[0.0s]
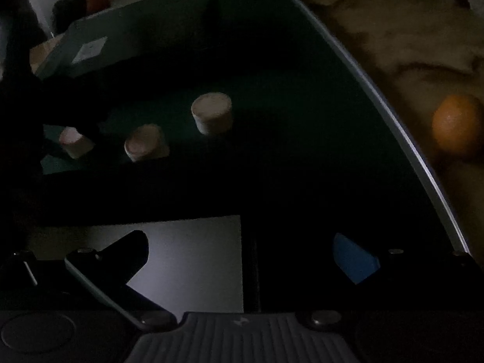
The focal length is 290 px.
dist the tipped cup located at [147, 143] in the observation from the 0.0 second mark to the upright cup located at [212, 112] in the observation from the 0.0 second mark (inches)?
2.7

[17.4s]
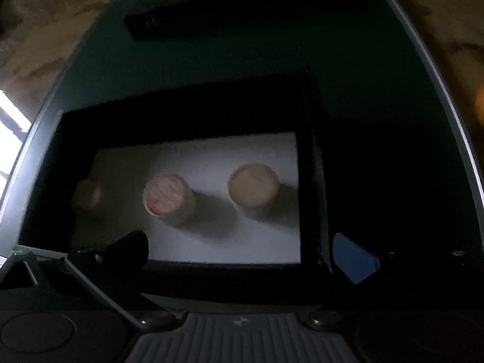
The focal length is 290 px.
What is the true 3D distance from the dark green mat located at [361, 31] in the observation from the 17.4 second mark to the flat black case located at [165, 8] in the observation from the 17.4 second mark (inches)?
10.8

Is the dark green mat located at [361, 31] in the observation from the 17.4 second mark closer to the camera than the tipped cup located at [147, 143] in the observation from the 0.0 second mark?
No

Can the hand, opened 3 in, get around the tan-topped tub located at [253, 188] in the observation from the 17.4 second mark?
Yes

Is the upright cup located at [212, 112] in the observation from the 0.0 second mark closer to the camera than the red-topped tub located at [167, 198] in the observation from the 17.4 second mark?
No

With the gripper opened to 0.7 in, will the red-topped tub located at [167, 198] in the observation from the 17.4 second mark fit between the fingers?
No

